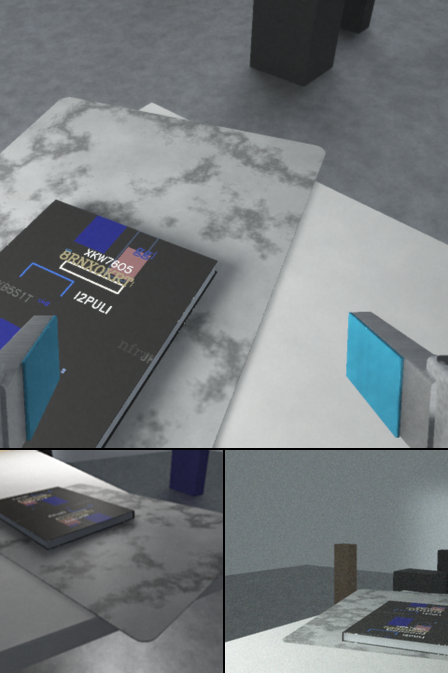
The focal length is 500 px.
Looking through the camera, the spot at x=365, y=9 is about seven feet away.
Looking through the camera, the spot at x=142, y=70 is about seven feet away.
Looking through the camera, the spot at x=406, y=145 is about five feet away.
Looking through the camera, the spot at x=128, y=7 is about eight feet away.
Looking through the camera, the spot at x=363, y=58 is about seven feet away.
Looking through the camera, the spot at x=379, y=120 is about six feet away.
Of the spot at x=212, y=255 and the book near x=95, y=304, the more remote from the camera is the spot at x=212, y=255.
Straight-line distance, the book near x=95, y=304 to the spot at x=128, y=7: eight feet.
